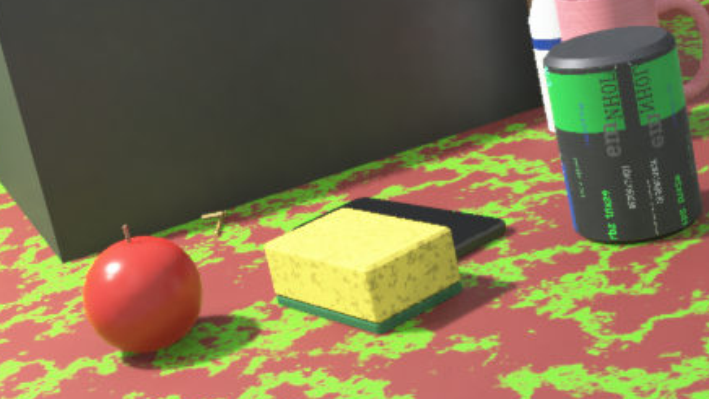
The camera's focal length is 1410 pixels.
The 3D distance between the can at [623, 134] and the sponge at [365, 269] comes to 163 millimeters.
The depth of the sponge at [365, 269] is 748 millimeters.
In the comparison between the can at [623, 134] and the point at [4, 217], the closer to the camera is the can at [623, 134].
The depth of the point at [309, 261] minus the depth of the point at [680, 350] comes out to 117 millimeters.
